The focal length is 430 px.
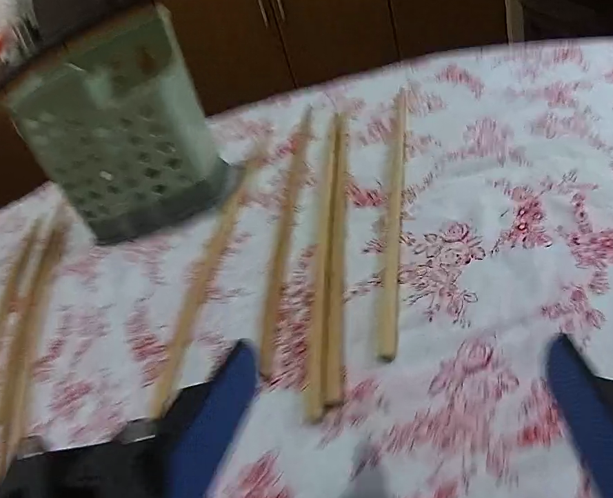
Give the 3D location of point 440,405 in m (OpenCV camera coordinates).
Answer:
(0.053, 0.066, 0.163)

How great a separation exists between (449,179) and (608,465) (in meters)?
0.221

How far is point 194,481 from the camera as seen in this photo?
0.078 meters

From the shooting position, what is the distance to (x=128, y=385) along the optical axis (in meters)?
0.223

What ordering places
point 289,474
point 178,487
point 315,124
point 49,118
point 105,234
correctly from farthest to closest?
point 315,124, point 105,234, point 49,118, point 289,474, point 178,487

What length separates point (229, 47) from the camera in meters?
1.321

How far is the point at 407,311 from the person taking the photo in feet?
0.661

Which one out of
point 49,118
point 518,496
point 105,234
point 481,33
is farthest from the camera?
point 481,33

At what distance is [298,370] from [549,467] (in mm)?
120

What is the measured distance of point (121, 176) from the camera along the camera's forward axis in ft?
0.941

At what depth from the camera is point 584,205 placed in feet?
0.683

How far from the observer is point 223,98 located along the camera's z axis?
145.5cm

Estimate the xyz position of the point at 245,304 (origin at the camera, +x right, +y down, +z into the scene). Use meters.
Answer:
(-0.035, 0.031, 0.239)

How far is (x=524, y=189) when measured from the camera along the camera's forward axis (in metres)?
0.233

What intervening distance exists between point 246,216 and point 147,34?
0.155 metres

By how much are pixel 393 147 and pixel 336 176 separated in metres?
0.050

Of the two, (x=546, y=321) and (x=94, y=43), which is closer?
(x=546, y=321)

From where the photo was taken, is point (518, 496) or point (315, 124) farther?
point (315, 124)

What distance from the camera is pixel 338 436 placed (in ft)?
0.554

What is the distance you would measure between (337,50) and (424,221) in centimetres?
128.5

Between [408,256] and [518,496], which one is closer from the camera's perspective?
[518,496]

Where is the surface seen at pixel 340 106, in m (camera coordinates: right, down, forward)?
(0.028, -0.129, 0.372)

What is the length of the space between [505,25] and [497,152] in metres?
1.355
